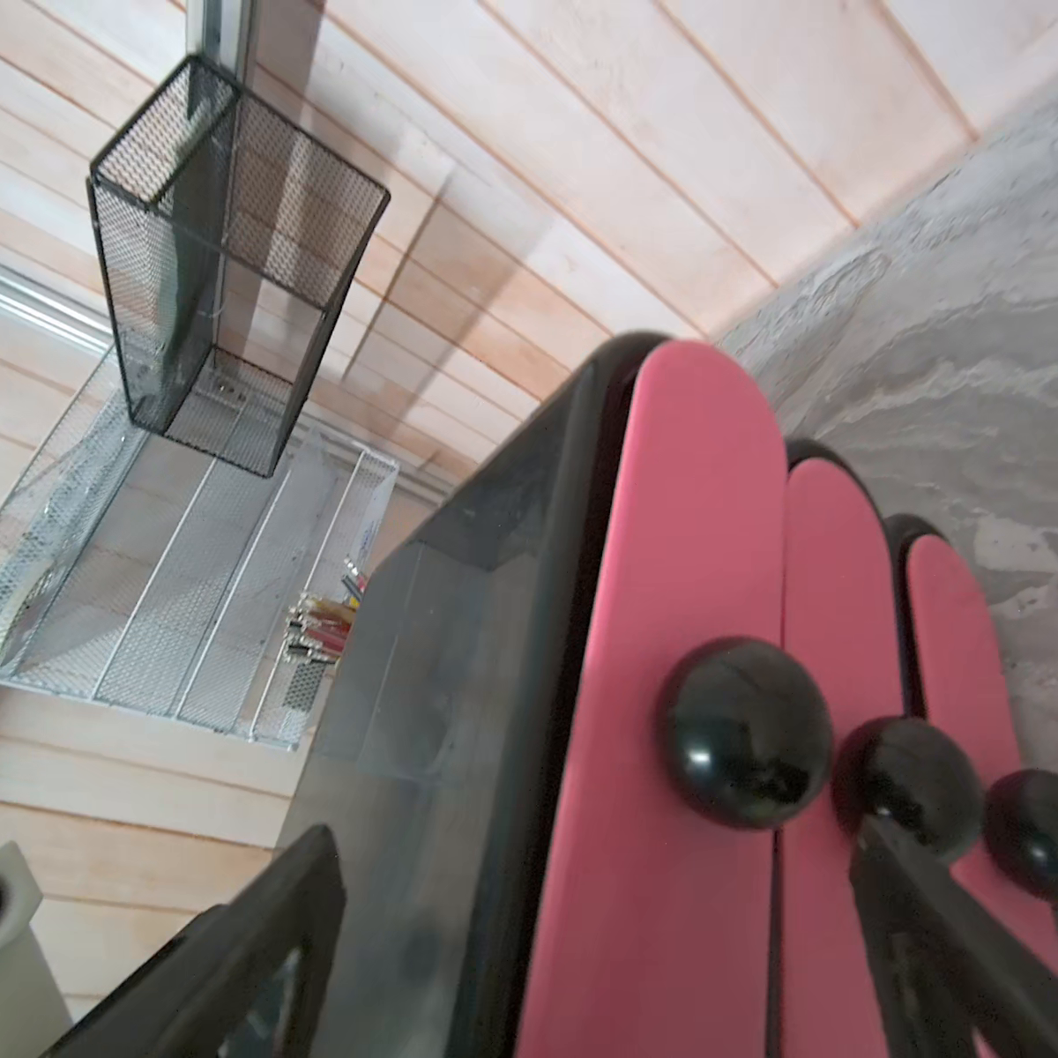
depth from camera for the black knob at pixel (747,721)
[cm]
9.9 centimetres

Can you estimate how wide the black knob at pixel (747,721) actually is in cm?
3.0 centimetres

